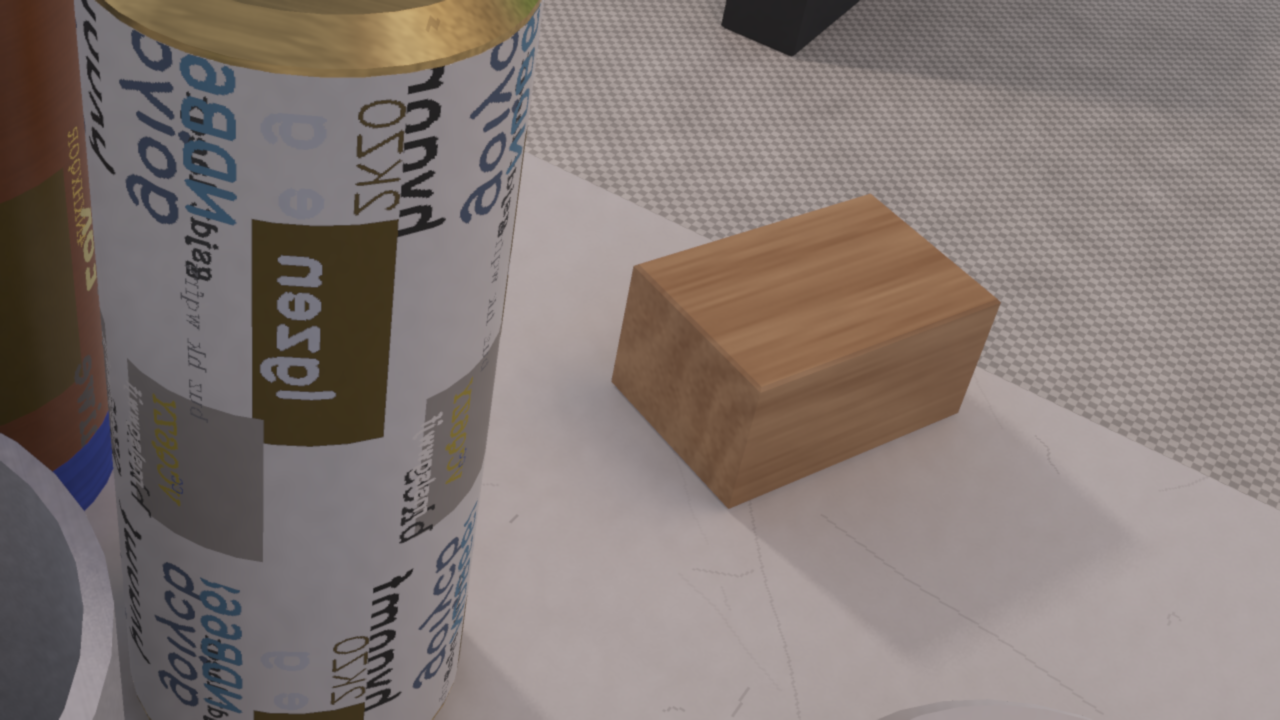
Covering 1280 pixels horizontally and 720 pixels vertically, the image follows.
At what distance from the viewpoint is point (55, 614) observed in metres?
0.187

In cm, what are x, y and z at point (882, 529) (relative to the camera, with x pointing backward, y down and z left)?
(-31.0, 3.3, -4.7)

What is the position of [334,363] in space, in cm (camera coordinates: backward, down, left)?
(-18.8, 0.0, 3.6)

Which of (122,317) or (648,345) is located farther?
(648,345)

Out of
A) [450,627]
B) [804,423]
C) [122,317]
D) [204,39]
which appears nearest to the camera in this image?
[204,39]

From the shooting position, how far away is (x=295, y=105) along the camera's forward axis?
6.45 inches

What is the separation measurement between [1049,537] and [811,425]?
55 mm

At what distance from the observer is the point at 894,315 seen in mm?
309

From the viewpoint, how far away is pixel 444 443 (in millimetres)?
209

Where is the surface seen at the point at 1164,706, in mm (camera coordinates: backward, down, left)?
(-286, 63, -95)

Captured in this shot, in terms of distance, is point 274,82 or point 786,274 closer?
point 274,82

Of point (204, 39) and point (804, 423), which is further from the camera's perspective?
point (804, 423)

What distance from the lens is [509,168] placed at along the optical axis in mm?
190

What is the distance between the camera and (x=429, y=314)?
19.0 cm

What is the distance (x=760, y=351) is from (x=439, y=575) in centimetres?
9.0

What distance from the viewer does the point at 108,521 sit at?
0.921 feet

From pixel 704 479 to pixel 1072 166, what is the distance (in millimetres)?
1565

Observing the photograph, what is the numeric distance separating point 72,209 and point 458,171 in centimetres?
9.4

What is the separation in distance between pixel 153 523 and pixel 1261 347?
1522 millimetres

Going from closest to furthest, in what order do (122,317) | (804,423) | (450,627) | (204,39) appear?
(204,39), (122,317), (450,627), (804,423)

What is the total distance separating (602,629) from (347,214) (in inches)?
4.96

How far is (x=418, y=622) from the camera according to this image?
23.1cm

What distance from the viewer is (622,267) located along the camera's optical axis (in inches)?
14.20
